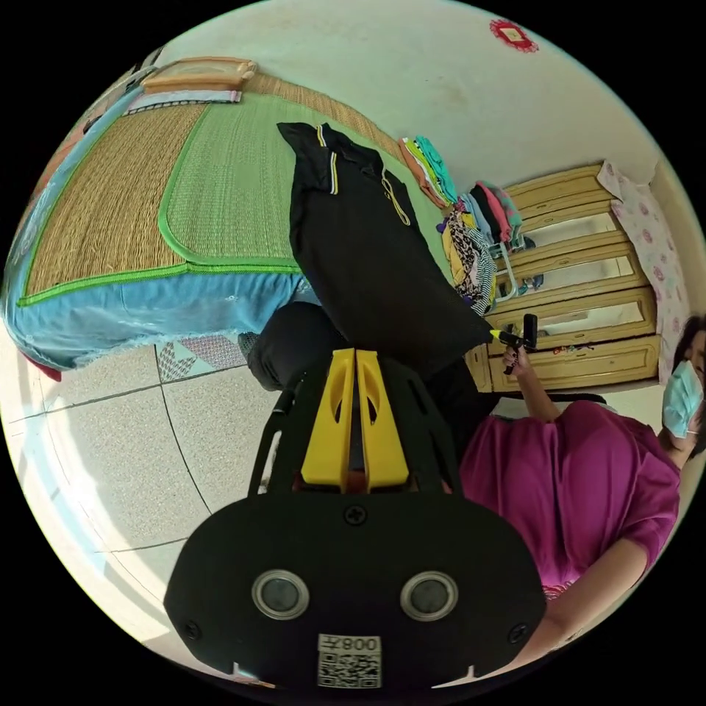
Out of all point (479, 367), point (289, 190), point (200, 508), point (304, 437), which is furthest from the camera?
point (479, 367)

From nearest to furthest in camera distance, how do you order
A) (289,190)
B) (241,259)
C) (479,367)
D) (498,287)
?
(241,259)
(289,190)
(498,287)
(479,367)

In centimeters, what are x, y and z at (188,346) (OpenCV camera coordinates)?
(-73.3, -5.2, 73.5)

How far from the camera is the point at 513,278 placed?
148.4cm

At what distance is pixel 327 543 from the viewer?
4.0 centimetres

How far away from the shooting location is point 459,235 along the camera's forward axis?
96.8cm

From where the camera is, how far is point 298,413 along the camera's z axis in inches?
3.17

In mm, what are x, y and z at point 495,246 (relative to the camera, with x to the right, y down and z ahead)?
(1355, -1080, 1554)

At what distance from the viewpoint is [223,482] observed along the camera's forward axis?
2.489ft

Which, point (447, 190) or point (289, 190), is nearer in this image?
point (289, 190)

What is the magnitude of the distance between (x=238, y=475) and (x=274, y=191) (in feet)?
3.683

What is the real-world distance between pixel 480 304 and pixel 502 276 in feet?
3.236

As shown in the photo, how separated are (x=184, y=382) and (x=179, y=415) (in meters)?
0.148

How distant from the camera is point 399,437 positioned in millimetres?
74

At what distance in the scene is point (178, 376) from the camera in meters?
0.697

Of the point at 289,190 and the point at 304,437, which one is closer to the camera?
the point at 304,437

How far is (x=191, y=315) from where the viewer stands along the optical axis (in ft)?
1.153

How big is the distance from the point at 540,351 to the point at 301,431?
2.300 metres

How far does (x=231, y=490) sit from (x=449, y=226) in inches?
72.53

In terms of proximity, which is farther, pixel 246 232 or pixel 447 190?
pixel 447 190

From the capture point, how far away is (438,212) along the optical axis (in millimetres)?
1085

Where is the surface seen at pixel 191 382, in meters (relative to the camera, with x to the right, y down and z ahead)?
(-0.716, 0.102, 0.735)

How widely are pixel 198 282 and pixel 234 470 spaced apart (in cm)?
90.2
